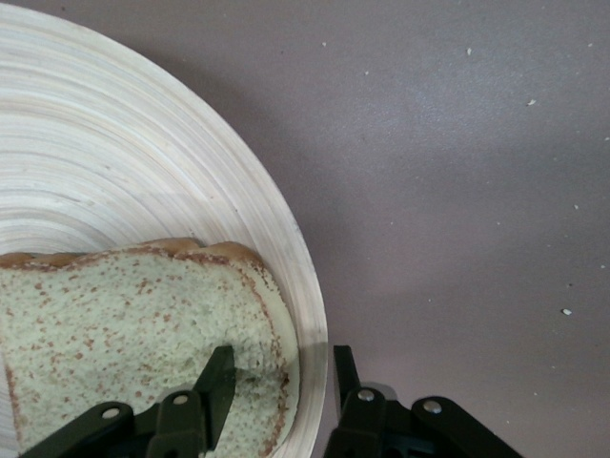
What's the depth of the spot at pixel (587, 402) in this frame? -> About 21.6 cm
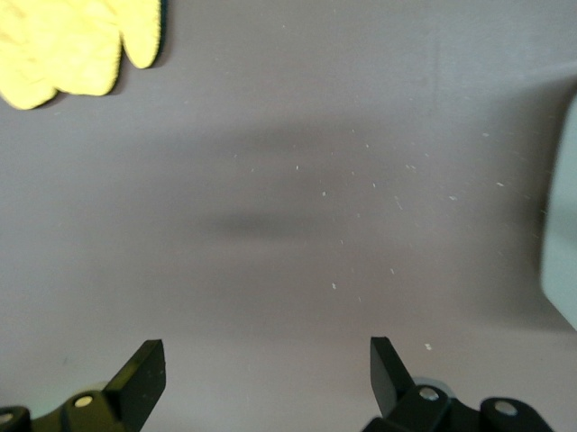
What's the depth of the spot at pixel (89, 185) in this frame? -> About 48.3 cm
